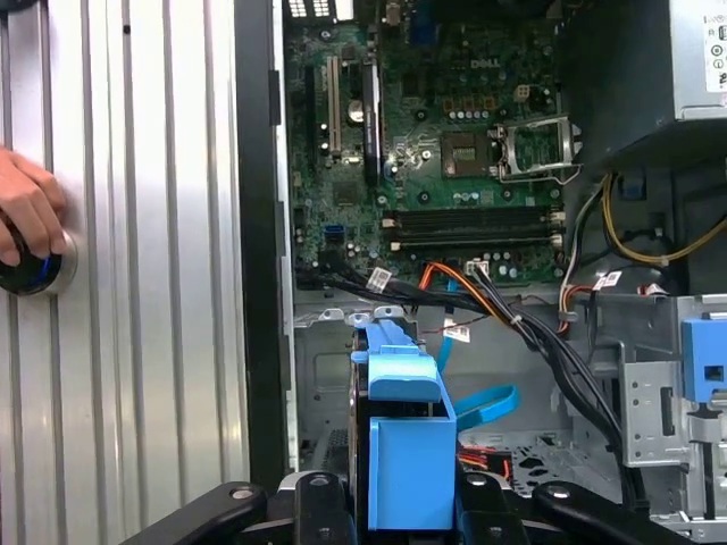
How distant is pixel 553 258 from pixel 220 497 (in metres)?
0.372

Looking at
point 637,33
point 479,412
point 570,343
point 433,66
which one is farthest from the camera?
point 433,66

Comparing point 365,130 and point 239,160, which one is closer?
point 239,160

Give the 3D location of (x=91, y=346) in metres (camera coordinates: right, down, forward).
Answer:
(-0.258, 0.066, 0.429)

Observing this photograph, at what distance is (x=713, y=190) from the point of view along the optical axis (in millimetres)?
368

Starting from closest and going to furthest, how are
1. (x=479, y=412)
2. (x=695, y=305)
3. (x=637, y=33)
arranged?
(x=479, y=412), (x=695, y=305), (x=637, y=33)

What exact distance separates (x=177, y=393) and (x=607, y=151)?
427 mm

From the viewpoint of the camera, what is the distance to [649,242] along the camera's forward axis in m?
0.412

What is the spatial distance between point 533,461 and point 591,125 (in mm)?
282

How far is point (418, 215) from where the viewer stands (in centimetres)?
40.2

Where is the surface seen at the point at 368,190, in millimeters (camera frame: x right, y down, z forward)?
(7, -79, 409)

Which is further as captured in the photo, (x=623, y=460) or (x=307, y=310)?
(x=307, y=310)

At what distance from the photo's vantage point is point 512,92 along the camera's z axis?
0.407 meters

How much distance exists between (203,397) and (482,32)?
428mm

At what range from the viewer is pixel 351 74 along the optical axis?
0.405 meters

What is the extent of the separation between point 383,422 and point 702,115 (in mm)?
284

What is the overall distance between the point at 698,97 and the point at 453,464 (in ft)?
0.928

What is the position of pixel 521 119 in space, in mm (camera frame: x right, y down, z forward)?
(146, -143, 405)

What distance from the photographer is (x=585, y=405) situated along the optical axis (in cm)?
29.8

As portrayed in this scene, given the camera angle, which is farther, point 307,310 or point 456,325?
point 307,310

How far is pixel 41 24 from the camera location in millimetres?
438

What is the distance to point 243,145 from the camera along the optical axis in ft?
0.825

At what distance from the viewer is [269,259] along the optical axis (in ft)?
0.825
